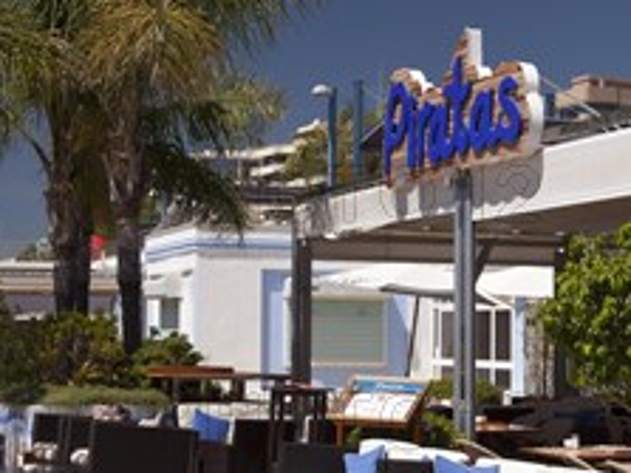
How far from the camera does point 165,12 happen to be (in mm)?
18911

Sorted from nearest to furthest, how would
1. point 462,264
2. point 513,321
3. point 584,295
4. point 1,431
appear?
point 584,295 → point 462,264 → point 1,431 → point 513,321

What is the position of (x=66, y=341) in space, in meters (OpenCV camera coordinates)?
(-3.07, 1.30, 19.91)

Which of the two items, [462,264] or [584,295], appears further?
[462,264]

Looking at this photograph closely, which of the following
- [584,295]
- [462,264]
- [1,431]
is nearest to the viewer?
[584,295]

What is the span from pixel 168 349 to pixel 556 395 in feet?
18.3

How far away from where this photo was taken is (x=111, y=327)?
20.3 metres

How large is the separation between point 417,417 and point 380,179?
149 inches

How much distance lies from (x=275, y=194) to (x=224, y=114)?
28.4 feet

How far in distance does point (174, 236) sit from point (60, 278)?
13.7 meters

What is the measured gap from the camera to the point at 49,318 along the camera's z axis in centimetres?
2062

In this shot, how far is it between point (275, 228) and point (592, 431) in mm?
18934

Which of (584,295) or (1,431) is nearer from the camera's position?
(584,295)

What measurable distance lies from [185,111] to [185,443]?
30.2 ft

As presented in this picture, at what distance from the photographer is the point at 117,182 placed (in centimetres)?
2046

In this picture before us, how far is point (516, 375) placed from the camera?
30605 mm

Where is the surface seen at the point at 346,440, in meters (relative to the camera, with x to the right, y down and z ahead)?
(0.29, 1.87, 14.53)

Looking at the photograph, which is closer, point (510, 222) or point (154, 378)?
point (510, 222)

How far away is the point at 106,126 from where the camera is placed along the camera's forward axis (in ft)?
67.9

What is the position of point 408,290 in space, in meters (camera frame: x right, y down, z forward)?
(1.28, 0.74, 21.66)

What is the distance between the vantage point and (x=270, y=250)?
34.3 metres

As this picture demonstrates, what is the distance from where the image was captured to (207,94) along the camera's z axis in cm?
1999

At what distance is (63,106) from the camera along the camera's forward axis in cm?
2061
